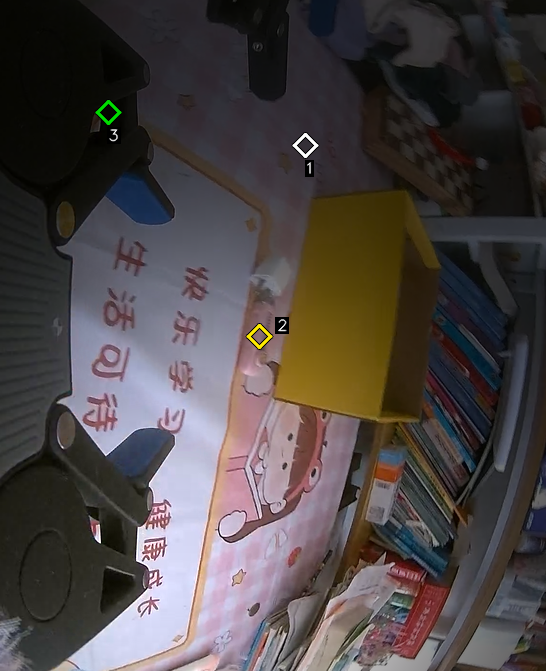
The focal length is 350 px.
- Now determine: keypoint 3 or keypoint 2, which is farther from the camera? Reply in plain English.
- Keypoint 2 is the more distant one.
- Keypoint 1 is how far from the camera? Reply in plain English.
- The depth is 39.0cm.
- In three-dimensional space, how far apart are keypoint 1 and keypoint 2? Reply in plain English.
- The distance is about 24.5cm.
